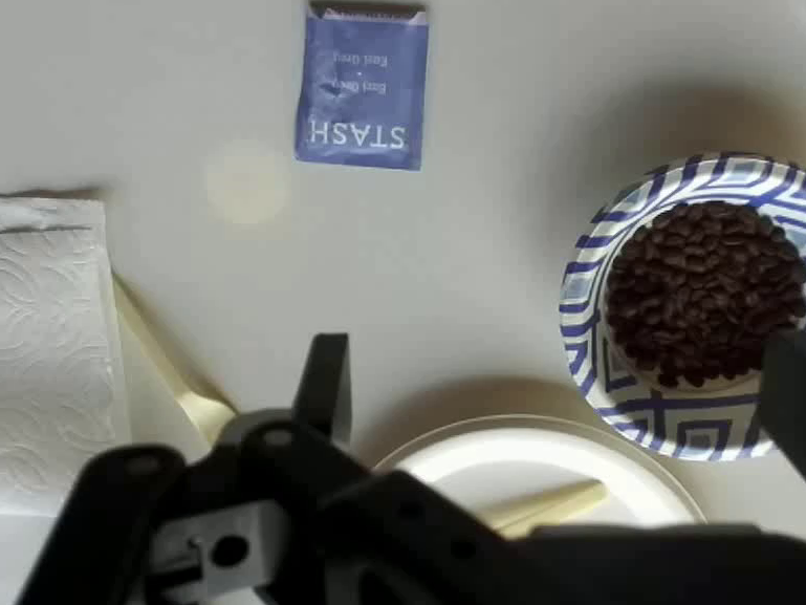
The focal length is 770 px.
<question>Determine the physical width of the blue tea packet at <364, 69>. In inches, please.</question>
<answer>2.4in.</answer>
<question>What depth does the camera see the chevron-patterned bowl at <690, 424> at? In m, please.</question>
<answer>0.393m.</answer>
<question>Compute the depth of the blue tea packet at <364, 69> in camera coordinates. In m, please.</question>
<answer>0.384m.</answer>
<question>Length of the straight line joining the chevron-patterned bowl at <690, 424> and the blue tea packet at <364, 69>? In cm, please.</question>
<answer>24.4cm.</answer>
